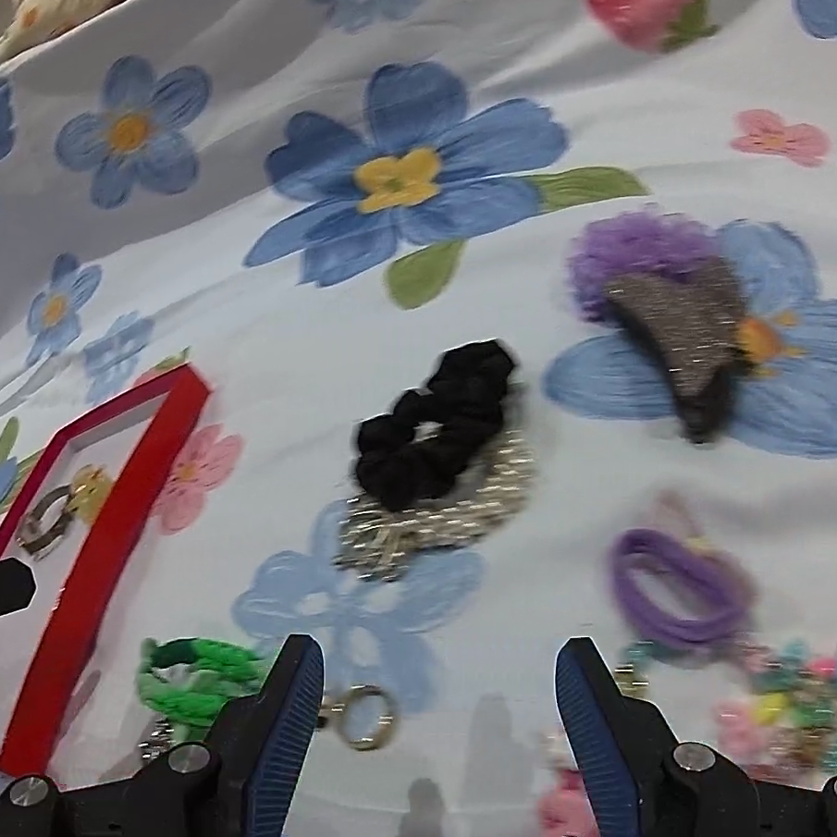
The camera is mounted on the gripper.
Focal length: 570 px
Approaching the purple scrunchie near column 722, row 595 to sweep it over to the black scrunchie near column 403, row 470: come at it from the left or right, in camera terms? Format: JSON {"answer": "right"}
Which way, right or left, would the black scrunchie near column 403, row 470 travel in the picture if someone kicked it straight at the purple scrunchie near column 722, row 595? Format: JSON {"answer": "right"}
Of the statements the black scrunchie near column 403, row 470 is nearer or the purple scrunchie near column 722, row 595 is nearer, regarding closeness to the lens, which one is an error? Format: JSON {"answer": "the black scrunchie is nearer"}
